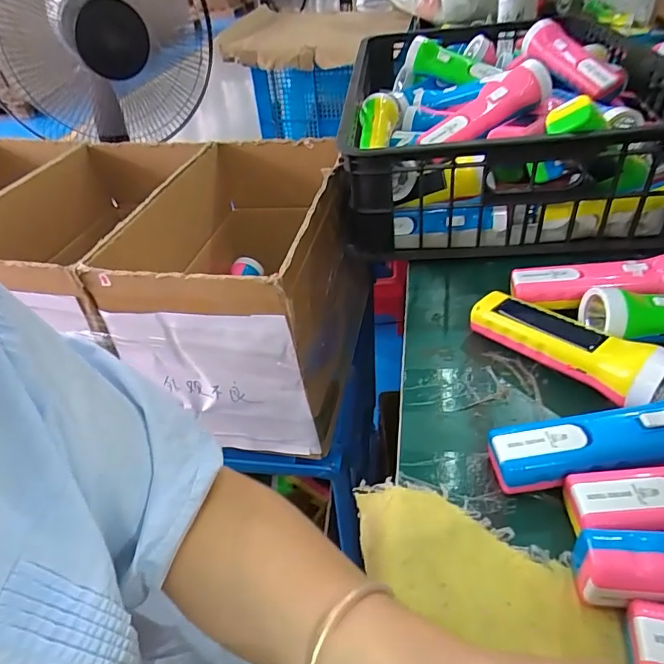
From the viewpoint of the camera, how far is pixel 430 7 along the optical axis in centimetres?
132.2

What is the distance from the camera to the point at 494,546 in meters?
0.304

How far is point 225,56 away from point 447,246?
1120mm

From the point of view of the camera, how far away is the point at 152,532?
25.6 cm

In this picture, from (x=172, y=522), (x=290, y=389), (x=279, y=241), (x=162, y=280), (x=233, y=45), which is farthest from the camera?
(x=233, y=45)

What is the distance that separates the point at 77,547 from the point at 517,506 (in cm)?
26.8

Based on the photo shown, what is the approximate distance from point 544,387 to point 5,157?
89.4 cm

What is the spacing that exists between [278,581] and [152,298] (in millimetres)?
306

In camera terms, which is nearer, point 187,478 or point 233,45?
point 187,478

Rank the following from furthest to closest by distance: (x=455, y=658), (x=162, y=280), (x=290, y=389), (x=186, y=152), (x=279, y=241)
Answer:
(x=279, y=241) → (x=186, y=152) → (x=290, y=389) → (x=162, y=280) → (x=455, y=658)

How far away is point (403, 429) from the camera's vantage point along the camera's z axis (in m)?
0.389

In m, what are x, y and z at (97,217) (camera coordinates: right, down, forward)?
(-0.405, -0.197, 0.821)

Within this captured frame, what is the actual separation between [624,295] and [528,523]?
207 mm

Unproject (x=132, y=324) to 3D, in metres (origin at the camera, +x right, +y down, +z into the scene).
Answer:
(-0.204, -0.007, 0.485)

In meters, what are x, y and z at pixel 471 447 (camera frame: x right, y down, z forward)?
(0.107, 0.089, 0.366)

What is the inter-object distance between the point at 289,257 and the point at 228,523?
0.242m

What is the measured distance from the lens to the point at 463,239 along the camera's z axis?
545 millimetres

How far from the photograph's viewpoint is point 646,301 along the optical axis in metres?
0.396

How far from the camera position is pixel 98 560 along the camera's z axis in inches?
8.14

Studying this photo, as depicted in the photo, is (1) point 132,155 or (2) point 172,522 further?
(1) point 132,155

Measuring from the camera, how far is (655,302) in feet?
1.298

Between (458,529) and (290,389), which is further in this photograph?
(290,389)

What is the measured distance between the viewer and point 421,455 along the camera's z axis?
1.201ft
